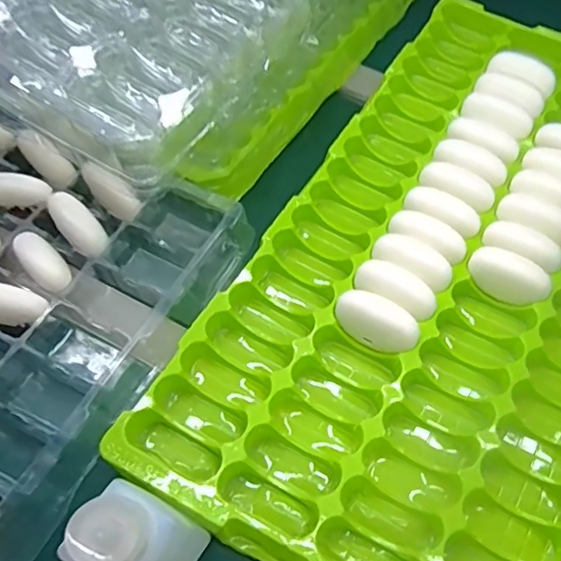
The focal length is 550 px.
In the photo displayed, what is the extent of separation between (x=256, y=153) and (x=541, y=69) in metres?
0.29

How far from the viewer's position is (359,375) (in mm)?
422

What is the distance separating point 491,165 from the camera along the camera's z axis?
48.7cm

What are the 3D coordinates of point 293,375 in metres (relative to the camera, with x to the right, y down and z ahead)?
(0.011, 0.073, 0.413)

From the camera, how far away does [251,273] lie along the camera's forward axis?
45.8cm

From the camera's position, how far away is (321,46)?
0.58 meters

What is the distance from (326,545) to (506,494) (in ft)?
0.43

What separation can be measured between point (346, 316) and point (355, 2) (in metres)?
0.35

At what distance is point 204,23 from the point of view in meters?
0.48

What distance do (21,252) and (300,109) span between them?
285 mm

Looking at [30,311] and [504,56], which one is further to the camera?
[504,56]

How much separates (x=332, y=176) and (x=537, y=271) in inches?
8.12

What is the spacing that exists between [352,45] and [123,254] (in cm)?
32.5

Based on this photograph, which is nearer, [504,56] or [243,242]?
[243,242]

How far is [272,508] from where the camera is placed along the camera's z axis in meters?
0.36

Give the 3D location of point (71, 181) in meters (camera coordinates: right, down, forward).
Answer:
(-0.176, -0.081, 0.520)

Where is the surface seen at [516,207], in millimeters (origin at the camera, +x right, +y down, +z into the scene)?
(204, -63, 459)

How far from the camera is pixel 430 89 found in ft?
1.84

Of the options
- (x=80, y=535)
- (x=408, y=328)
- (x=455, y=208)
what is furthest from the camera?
(x=455, y=208)

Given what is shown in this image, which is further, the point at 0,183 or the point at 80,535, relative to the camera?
the point at 0,183

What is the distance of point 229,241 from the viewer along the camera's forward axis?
47.3cm

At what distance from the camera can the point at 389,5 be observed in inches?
25.00

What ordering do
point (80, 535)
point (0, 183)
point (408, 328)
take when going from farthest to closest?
point (0, 183) → point (408, 328) → point (80, 535)
